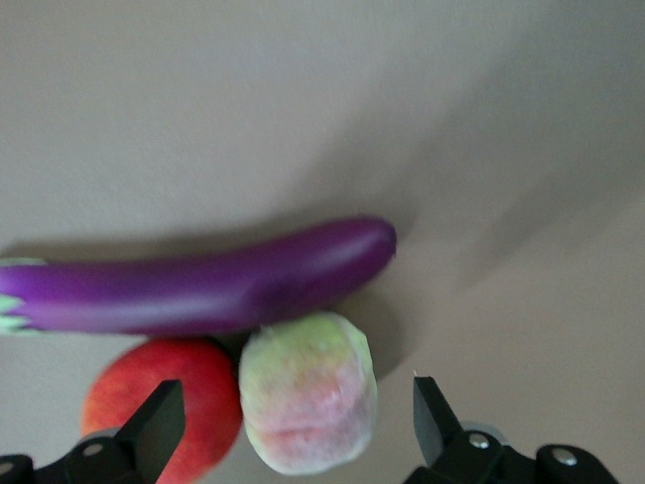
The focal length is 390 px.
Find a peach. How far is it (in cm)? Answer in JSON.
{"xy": [306, 390], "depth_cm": 16.8}
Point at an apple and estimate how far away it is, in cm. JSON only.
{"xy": [207, 397], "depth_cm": 17.5}
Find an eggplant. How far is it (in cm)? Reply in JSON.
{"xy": [201, 286], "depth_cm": 17.5}
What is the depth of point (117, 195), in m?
0.20
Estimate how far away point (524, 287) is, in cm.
20.9
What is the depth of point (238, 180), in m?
0.19
